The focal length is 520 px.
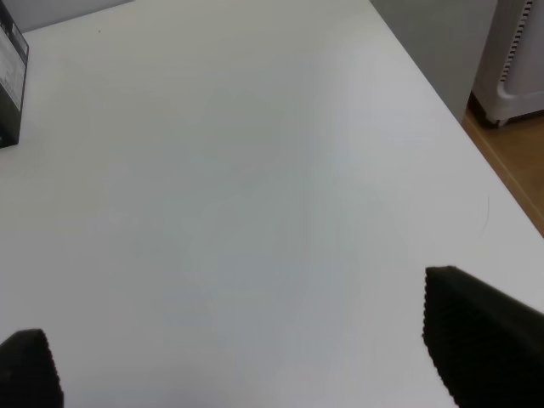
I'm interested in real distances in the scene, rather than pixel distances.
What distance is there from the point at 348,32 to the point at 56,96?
0.28 m

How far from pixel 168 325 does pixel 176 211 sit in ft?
0.30

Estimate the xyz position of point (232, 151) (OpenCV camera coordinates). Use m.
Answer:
(-0.033, -0.042, 0.416)

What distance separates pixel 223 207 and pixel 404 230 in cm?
12.9

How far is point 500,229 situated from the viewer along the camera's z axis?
34.5 centimetres

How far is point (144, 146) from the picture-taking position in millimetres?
429

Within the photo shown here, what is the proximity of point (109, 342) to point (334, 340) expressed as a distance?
137 mm

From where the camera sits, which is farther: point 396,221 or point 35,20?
point 35,20

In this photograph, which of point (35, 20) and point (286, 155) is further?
point (35, 20)

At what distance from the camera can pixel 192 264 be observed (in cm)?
35.0

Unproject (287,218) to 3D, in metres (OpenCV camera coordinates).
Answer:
(0.010, 0.010, 0.367)

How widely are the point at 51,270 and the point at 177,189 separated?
104mm

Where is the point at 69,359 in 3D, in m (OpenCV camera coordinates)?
(-0.123, 0.094, 0.315)

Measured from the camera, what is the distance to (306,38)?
1.658ft

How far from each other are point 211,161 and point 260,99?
81 mm

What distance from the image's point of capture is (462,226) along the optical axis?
349mm

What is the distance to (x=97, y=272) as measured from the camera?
1.158 feet

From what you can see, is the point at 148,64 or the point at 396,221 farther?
the point at 148,64

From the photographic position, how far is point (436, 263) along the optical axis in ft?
1.08

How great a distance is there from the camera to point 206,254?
35.4cm

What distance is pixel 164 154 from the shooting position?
1.381 feet
